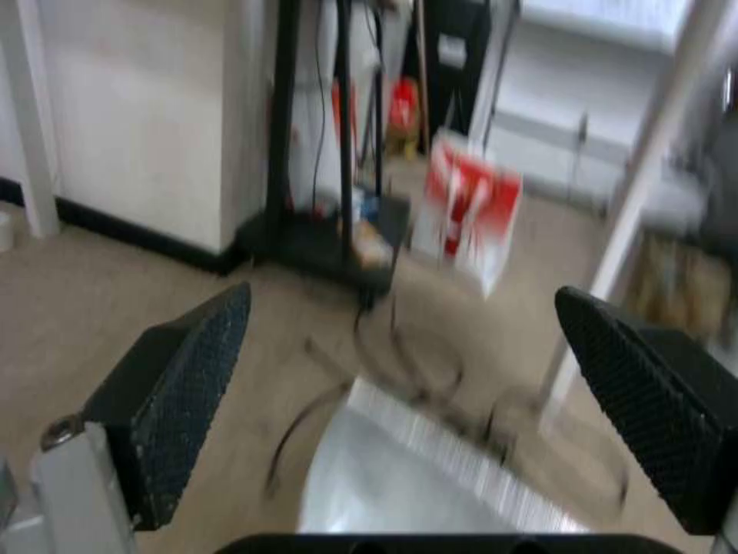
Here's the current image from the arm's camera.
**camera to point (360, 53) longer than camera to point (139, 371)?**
yes

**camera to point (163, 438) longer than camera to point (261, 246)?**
no

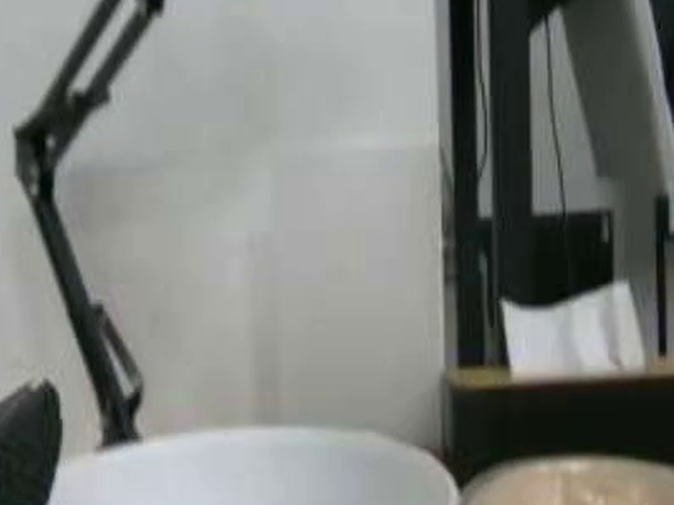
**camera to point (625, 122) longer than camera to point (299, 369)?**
yes

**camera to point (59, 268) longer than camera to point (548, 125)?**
no

